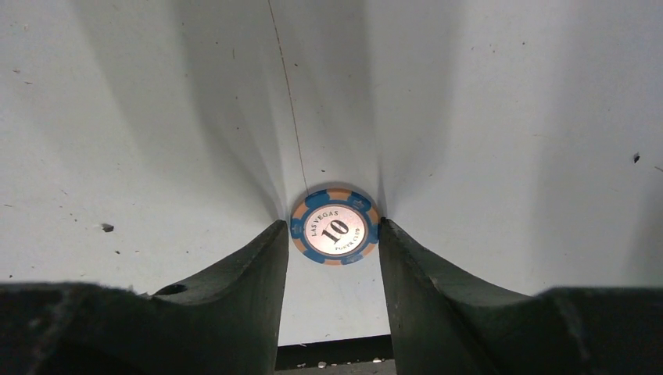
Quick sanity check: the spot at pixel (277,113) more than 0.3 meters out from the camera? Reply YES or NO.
NO

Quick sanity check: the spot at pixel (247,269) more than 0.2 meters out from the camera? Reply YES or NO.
NO

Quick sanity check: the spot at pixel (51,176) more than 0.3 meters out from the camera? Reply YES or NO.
NO

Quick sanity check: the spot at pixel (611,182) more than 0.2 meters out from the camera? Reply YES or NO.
NO

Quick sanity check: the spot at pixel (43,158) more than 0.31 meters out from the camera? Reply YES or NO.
NO

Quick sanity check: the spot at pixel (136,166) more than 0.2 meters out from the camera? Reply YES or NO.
NO

